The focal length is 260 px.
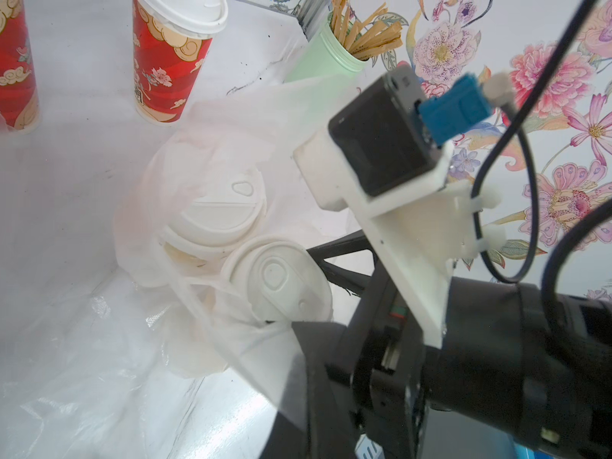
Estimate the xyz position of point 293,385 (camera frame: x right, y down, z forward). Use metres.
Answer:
(-0.004, 0.044, 0.079)

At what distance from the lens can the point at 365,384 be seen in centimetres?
10.2

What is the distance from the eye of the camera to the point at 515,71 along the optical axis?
1.515 ft

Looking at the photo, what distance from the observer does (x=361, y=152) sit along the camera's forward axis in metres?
0.081

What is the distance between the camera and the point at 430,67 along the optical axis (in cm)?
55.2

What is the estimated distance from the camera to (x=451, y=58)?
1.715 ft

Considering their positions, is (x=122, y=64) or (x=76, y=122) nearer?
(x=76, y=122)

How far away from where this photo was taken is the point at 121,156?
32.3 cm

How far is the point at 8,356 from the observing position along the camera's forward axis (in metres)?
0.225

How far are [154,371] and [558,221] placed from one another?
68.7 cm

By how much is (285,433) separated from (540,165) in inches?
24.65

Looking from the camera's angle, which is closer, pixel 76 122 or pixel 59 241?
pixel 59 241

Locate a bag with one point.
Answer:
(263, 115)

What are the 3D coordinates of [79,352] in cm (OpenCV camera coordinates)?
(-21.7, 11.0, 25.1)

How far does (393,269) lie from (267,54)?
594mm

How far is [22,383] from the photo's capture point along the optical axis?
22.6cm

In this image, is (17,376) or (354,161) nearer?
(354,161)

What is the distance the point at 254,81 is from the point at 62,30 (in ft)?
0.898
